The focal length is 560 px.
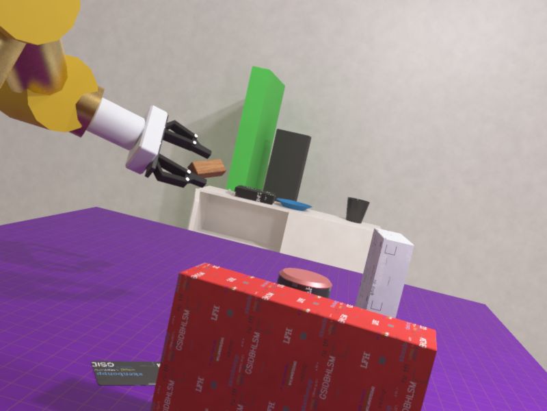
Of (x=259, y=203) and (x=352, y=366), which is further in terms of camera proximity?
(x=259, y=203)

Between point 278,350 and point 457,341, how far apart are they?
0.634 m

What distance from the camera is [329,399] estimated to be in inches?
17.37

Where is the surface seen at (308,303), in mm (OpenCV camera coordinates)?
(29, 81, 463)

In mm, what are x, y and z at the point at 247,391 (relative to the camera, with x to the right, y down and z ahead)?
(-22, 152, 459)

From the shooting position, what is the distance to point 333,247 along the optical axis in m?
2.079

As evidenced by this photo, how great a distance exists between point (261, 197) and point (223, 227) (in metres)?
0.276

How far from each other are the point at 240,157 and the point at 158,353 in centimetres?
218.8

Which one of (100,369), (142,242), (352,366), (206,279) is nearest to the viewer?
(352,366)

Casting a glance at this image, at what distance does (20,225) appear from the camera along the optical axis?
1.103m

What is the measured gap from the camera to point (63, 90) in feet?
2.366

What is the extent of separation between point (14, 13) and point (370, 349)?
449 millimetres

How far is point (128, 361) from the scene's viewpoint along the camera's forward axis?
2.025 feet

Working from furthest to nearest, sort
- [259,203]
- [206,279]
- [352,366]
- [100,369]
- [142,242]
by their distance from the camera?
[259,203] > [142,242] > [100,369] > [206,279] > [352,366]

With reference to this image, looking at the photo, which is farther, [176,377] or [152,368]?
[152,368]

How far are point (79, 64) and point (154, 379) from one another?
0.414m

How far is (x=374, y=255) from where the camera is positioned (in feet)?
2.608

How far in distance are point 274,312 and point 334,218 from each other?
5.630 feet

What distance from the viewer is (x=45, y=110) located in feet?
2.326

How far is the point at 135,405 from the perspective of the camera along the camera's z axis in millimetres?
531

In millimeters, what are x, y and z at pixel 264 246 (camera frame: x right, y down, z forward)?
(-37, 163, 2245)

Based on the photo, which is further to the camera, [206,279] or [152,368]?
[152,368]

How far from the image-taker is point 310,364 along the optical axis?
1.456ft
